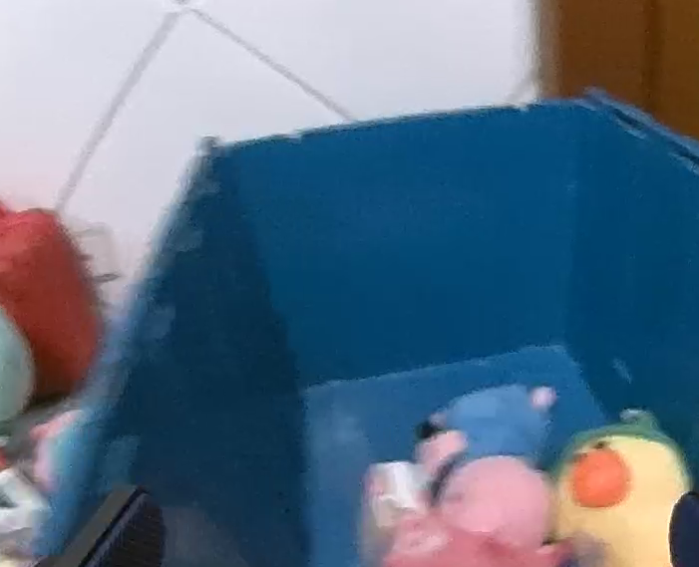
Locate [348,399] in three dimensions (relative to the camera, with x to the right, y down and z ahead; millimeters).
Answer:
(-2, 129, 679)

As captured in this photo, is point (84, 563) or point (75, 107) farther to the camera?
point (75, 107)

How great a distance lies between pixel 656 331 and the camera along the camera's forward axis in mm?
478

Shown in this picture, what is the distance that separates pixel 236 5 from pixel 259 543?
61.0 cm

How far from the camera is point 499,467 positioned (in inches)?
17.62

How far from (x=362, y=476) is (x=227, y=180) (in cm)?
30.9

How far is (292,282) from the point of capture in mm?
653

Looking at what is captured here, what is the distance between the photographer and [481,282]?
66.6cm

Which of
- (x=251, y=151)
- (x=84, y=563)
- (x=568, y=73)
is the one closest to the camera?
(x=84, y=563)

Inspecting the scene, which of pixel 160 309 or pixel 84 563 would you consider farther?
pixel 160 309

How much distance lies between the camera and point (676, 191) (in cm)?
42.6

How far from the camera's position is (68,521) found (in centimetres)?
18.0

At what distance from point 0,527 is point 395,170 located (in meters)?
0.503

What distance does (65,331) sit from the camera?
72.6cm

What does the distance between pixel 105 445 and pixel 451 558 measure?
0.237m

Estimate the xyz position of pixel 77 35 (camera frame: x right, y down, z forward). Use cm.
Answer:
(-35.5, -31.7, 69.0)

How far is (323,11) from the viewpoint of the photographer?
0.711m

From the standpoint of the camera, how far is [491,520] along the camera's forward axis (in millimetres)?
407

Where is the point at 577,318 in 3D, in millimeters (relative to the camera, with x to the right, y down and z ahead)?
(252, 38, 649)

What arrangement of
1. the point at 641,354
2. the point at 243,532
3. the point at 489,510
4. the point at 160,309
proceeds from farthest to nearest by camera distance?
1. the point at 641,354
2. the point at 489,510
3. the point at 243,532
4. the point at 160,309

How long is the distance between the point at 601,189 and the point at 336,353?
33.7 centimetres

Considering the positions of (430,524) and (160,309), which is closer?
(160,309)

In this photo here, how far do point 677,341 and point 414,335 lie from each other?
311 millimetres
